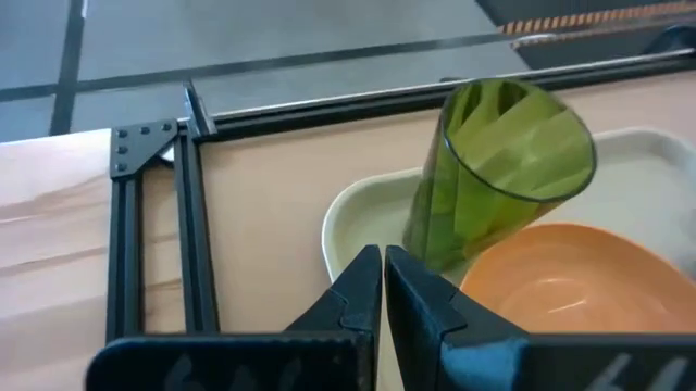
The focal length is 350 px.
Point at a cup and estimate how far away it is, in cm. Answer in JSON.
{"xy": [511, 163], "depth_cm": 25.2}
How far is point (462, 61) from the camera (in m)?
2.10
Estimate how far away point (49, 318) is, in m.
0.31
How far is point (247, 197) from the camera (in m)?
0.39
